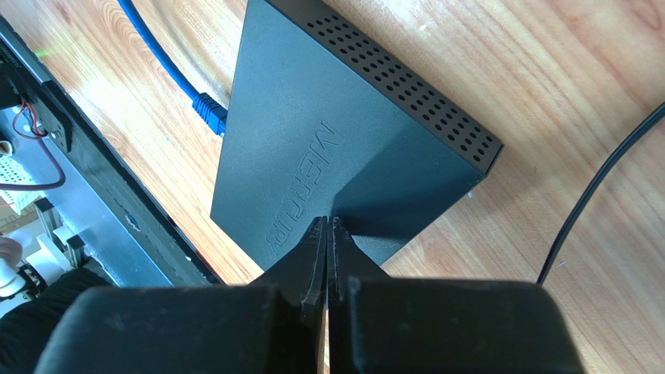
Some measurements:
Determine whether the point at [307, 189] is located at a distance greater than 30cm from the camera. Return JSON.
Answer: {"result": false}
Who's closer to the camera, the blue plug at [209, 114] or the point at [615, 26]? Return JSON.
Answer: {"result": "point at [615, 26]"}
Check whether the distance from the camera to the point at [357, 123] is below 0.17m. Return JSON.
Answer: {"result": true}
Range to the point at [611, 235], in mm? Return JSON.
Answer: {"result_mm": 110}
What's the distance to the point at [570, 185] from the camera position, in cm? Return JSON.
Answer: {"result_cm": 10.9}
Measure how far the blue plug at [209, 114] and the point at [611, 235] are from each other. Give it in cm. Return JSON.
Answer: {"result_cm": 18.3}
